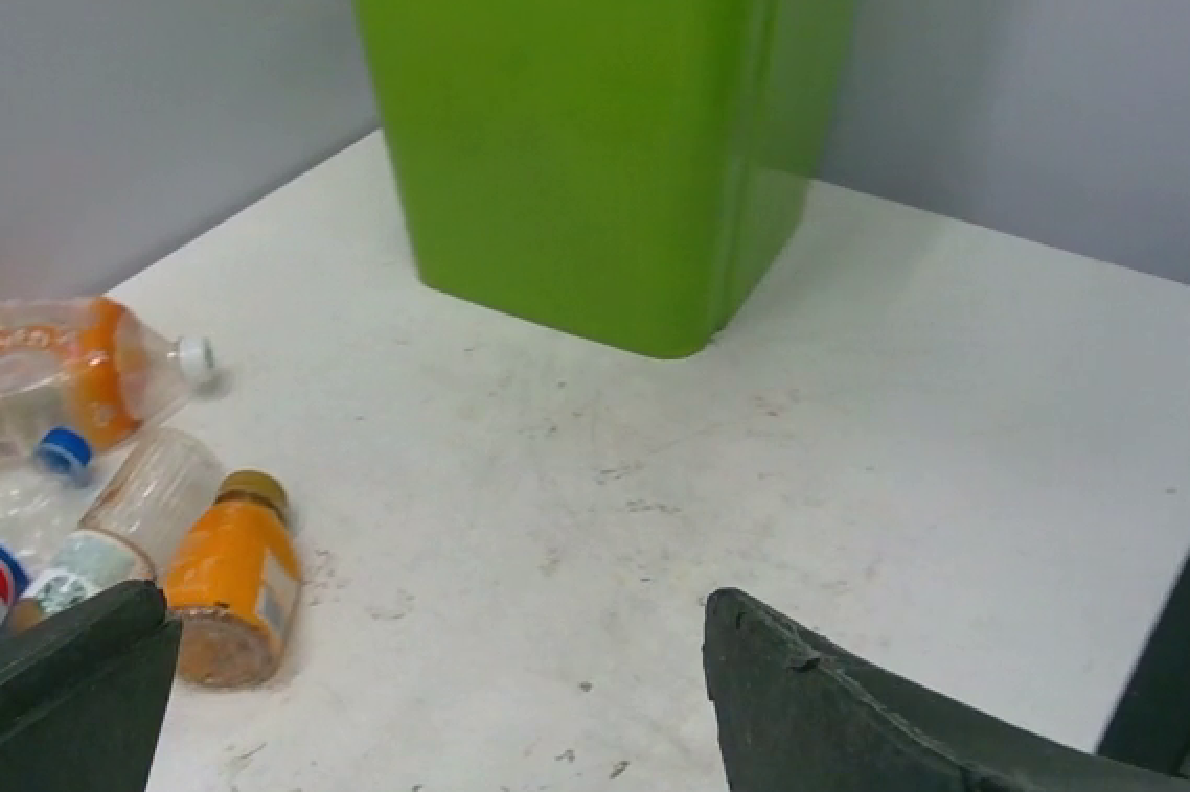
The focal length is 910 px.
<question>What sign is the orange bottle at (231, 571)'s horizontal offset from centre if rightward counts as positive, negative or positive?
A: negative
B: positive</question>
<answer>A</answer>
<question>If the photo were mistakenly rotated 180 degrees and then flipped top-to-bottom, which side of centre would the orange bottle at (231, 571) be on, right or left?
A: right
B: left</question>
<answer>A</answer>
